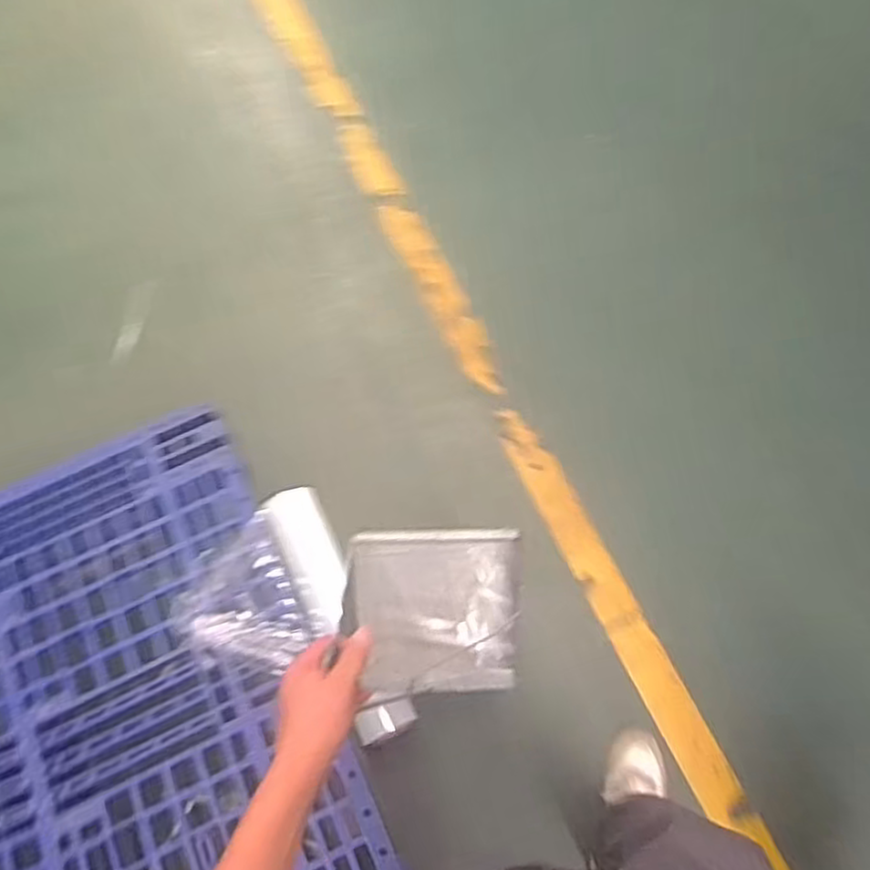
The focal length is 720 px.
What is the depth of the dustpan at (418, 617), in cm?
112.7
